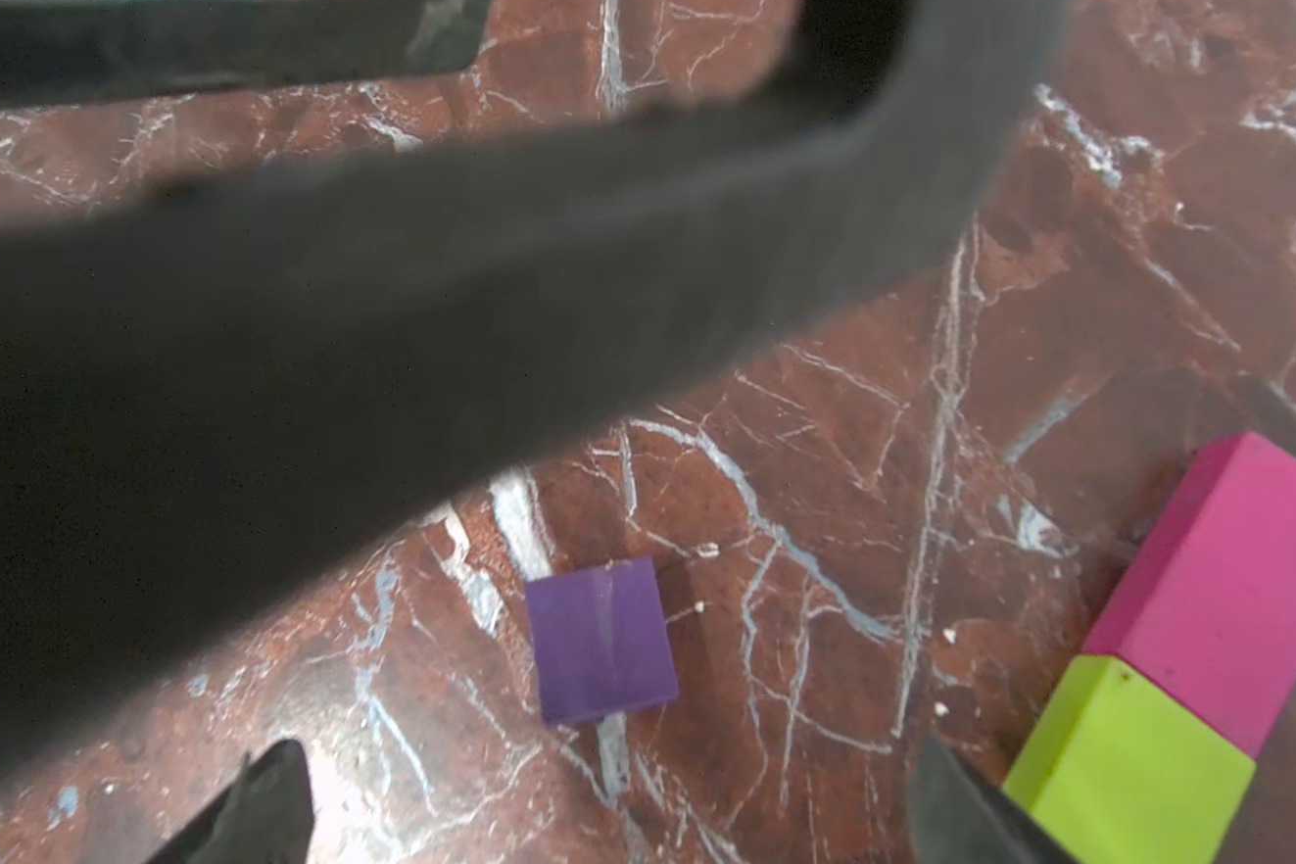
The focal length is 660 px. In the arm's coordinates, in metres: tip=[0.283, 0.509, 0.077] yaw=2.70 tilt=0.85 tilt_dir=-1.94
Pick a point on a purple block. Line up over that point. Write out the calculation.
Purple block: at (598, 620)
Where the gripper would land: (631, 731)
Error right in the picture ≈ -0.007 m
Error up in the picture ≈ 0.022 m
Picture right, in the arm's axes = (cos(yaw), sin(yaw)) = (cos(2.70), sin(2.70)) = (-0.904, 0.427)
Picture up, in the arm's axes = (-sin(yaw), cos(yaw)) = (-0.427, -0.904)
Move = error right × picture right + error up × picture up = -0.007 × (-0.904, 0.427) + 0.022 × (-0.427, -0.904) = (-0.003, -0.023) m
Goal = tip + move = (0.283, 0.509) + (-0.003, -0.023) = (0.280, 0.486) m
Distance to move = √((-0.003)² + (-0.023)²) = 0.023 m
Lined up to begin with (within 0.02 m)? 0.023 ≥ 0.02, so no
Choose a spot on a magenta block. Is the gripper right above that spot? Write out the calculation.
Magenta block: at (1237, 575)
Where the gripper would land: (631, 731)
Error right in the picture ≈ 0.130 m
Error up in the picture ≈ 0.032 m
Picture right, in the arm's axes = (cos(yaw), sin(yaw)) = (cos(2.70), sin(2.70)) = (-0.904, 0.427)
Picture up, in the arm's axes = (-sin(yaw), cos(yaw)) = (-0.427, -0.904)
Move = error right × picture right + error up × picture up = 0.130 × (-0.904, 0.427) + 0.032 × (-0.427, -0.904) = (-0.131, 0.027) m
Goal = tip + move = (0.283, 0.509) + (-0.131, 0.027) = (0.152, 0.536) m
Distance to move = √((-0.131)² + 0.027²) = 0.134 m
Lined up (within 0.02 m)? 0.134 ≥ 0.02, so no
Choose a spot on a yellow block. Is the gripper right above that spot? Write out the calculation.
Yellow block: at (1127, 775)
Where the gripper would land: (631, 731)
Error right in the picture ≈ 0.099 m
Error up in the picture ≈ -0.005 m
Picture right, in the arm's axes = (cos(yaw), sin(yaw)) = (cos(2.70), sin(2.70)) = (-0.904, 0.427)
Picture up, in the arm's axes = (-sin(yaw), cos(yaw)) = (-0.427, -0.904)
Move = error right × picture right + error up × picture up = 0.099 × (-0.904, 0.427) + (-0.005) × (-0.427, -0.904) = (-0.087, 0.047) m
Goal = tip + move = (0.283, 0.509) + (-0.087, 0.047) = (0.196, 0.556) m
Distance to move = √((-0.087)² + 0.047²) = 0.099 m
Lined up (within 0.02 m)? 0.099 ≥ 0.02, so no
